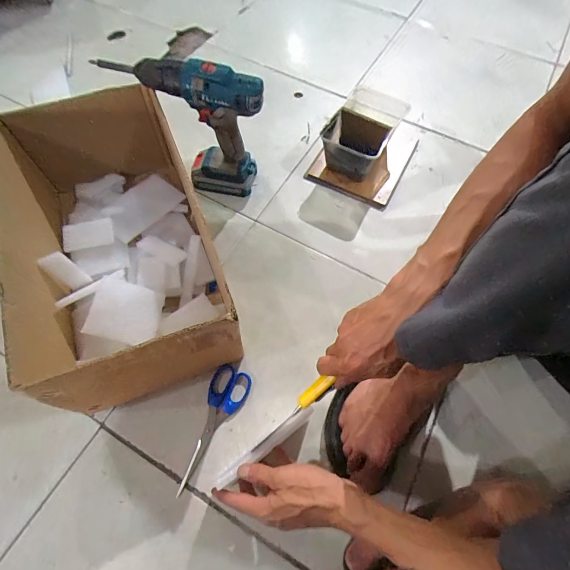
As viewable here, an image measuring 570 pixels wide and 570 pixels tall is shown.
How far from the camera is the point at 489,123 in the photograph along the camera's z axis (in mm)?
773

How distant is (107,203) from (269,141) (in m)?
0.35

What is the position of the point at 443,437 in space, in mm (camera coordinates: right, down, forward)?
(218, 210, 469)

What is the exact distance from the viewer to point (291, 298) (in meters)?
0.55

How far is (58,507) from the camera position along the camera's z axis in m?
0.42

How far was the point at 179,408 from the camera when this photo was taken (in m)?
0.47

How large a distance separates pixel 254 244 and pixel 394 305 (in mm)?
325

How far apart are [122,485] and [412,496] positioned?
0.37 metres

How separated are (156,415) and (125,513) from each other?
11.5cm

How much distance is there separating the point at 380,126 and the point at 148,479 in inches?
25.76

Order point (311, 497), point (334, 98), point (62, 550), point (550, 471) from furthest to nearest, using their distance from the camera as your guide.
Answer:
point (334, 98), point (550, 471), point (62, 550), point (311, 497)

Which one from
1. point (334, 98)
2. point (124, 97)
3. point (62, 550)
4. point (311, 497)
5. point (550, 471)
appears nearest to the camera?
point (311, 497)

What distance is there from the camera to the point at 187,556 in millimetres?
401

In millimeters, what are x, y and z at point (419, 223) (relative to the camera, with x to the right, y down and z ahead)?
(242, -110, 608)

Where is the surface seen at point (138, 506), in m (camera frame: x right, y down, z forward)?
(-0.182, 0.277, 0.423)

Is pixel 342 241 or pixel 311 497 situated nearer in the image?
pixel 311 497

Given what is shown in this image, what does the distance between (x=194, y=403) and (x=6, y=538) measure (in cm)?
25.9

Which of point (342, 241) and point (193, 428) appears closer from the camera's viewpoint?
point (193, 428)

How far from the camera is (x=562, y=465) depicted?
44.6cm

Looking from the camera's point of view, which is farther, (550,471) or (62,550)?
(550,471)

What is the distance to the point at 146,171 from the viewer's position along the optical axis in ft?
2.12

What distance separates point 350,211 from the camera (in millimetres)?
622

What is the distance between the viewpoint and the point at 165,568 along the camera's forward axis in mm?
397
